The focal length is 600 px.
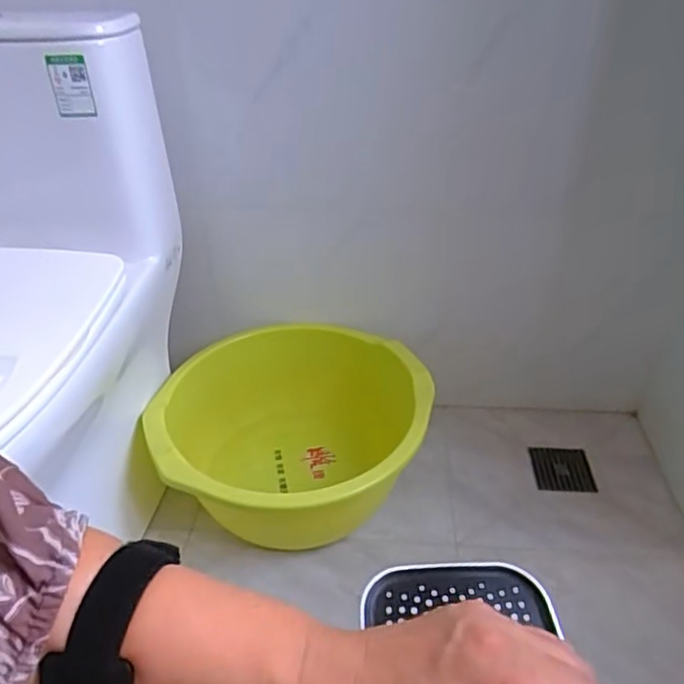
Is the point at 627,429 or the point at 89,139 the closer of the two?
the point at 89,139

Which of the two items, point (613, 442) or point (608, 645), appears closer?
point (608, 645)

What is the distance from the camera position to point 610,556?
34.40 inches

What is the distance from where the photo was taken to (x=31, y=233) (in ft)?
2.796

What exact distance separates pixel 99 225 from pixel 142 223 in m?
0.063

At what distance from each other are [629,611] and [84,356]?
0.774 m

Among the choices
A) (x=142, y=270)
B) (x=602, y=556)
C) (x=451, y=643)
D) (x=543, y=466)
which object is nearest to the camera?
(x=451, y=643)

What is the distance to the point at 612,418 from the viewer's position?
1106 millimetres

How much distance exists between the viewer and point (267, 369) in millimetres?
1066

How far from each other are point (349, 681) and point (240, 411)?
873 mm

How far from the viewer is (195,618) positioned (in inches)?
9.16

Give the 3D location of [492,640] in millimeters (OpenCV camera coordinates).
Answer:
(55, 109, 218)

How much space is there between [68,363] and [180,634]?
448mm

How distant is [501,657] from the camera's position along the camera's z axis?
0.704ft

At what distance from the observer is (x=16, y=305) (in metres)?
0.745

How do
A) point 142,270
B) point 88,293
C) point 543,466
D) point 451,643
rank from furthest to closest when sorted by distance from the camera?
point 543,466
point 142,270
point 88,293
point 451,643

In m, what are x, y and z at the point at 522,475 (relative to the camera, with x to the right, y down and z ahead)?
(0.305, 0.226, 1.008)

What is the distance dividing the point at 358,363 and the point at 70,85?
595 millimetres

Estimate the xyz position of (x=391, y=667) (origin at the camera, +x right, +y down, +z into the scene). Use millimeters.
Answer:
(19, 122, 224)

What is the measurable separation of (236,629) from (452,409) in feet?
3.117

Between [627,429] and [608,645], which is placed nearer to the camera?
[608,645]

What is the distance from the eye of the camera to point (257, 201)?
1.142 m

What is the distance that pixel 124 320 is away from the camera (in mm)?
731
